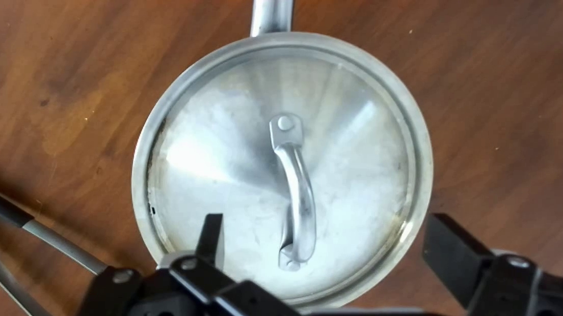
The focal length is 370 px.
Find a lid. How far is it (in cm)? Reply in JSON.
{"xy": [226, 203], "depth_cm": 23.1}
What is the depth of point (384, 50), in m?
0.29
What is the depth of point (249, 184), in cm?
22.7
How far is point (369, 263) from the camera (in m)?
0.26
